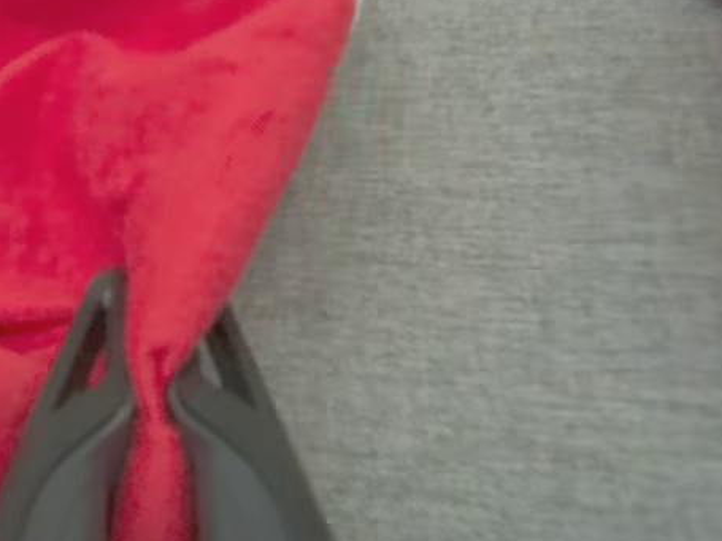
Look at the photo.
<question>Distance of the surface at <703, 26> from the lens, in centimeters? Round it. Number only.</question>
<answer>15</answer>
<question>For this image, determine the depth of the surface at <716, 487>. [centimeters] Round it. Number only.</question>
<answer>12</answer>
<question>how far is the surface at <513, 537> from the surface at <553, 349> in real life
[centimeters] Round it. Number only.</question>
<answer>3</answer>
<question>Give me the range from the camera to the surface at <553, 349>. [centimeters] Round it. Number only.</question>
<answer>12</answer>
